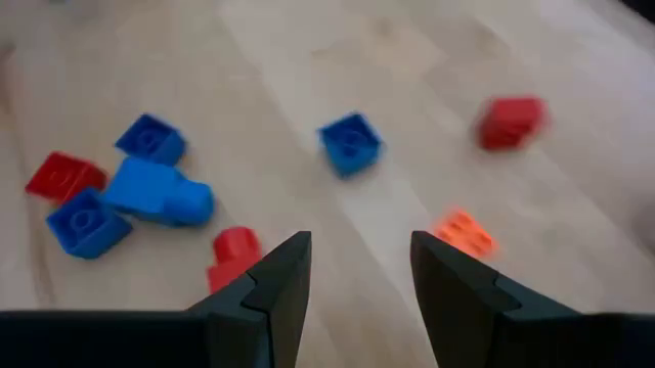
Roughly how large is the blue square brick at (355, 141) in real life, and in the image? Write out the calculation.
Real size ~ 3.5 cm
Endpoints: (327, 156), (375, 132)
Size in pixels = sqrt((375 - 327)**2 + (156 - 132)**2) = 54 px
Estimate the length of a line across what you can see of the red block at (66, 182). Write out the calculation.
Real size ~ 3.1 cm
Endpoints: (59, 202), (75, 158)
Size in pixels = sqrt((75 - 59)**2 + (202 - 158)**2) = 47 px
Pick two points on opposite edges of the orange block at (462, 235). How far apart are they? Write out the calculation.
Real size ~ 2.9 cm
Endpoints: (446, 219), (483, 256)
Size in pixels = sqrt((483 - 446)**2 + (256 - 219)**2) = 52 px
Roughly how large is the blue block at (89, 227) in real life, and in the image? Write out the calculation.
Real size ~ 3.9 cm
Endpoints: (69, 201), (107, 249)
Size in pixels = sqrt((107 - 69)**2 + (249 - 201)**2) = 61 px
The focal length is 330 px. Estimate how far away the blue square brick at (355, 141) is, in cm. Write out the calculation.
Distance = focal length * real size / size in pixels = 330 * 3.5 / 54 = 21.4 cm
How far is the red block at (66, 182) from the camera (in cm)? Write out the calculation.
Distance = focal length * real size / size in pixels = 330 * 3.1 / 47 = 21.8 cm
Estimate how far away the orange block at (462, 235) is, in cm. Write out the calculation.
Distance = focal length * real size / size in pixels = 330 * 2.9 / 52 = 18.4 cm
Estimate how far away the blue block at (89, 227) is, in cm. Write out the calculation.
Distance = focal length * real size / size in pixels = 330 * 3.9 / 61 = 21.1 cm
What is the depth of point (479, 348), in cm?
6.5
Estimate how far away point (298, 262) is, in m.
0.08
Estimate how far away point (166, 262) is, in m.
0.21
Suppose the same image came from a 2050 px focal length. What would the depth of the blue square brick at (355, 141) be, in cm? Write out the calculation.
Distance = focal length * real size / size in pixels = 2050 * 3.5 / 54 = 132.9 cm
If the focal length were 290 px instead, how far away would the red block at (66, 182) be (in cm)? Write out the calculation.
Distance = focal length * real size / size in pixels = 290 * 3.1 / 47 = 19.1 cm
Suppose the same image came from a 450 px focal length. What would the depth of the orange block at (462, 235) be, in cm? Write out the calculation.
Distance = focal length * real size / size in pixels = 450 * 2.9 / 52 = 25.1 cm
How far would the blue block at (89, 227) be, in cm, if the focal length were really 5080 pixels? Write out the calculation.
Distance = focal length * real size / size in pixels = 5080 * 3.9 / 61 = 324.8 cm
